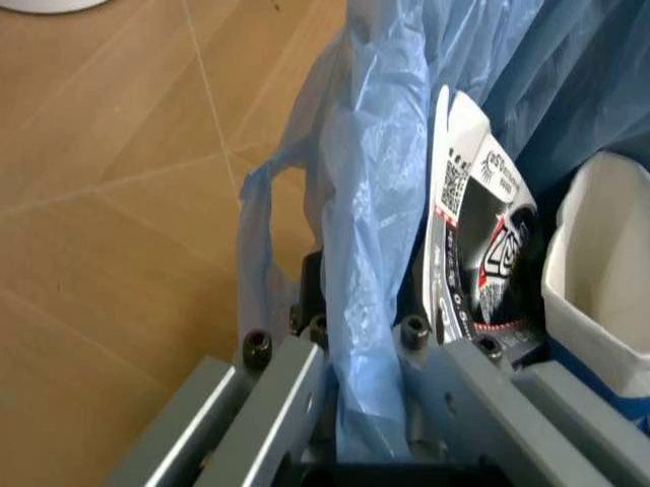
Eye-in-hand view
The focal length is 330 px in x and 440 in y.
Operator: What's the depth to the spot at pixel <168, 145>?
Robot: About 54.8 cm from the camera.
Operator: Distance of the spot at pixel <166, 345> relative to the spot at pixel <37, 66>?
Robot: 45.1 cm
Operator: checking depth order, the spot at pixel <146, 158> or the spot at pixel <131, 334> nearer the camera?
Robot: The spot at pixel <131, 334>, by the look of it.
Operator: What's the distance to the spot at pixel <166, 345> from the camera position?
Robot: Somewhere near 43.5 cm.
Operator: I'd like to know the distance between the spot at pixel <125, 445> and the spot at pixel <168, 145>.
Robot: roughly 34.4 cm
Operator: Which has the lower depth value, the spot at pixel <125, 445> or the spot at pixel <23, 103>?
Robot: The spot at pixel <125, 445>.
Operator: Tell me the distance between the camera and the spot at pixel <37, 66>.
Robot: It's about 56.2 cm away.
